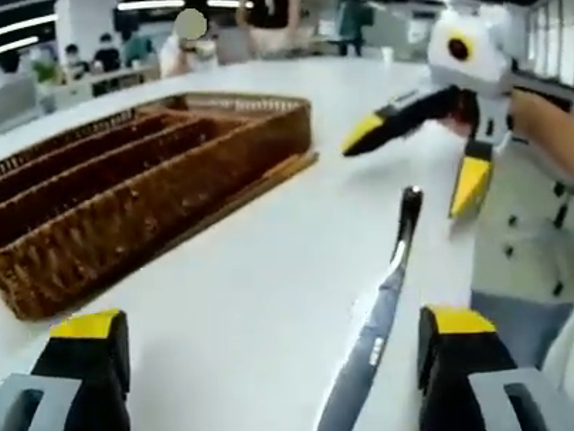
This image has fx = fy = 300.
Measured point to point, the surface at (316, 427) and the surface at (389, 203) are 18.0 centimetres apart.
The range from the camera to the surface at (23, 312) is 12.6 centimetres.
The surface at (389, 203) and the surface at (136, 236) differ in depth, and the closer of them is the surface at (136, 236).
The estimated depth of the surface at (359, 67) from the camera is 112.6 centimetres.
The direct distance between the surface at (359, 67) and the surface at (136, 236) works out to 120.0 centimetres.
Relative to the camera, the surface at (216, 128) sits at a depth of 30.4 centimetres.
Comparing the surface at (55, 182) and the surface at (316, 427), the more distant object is the surface at (55, 182).
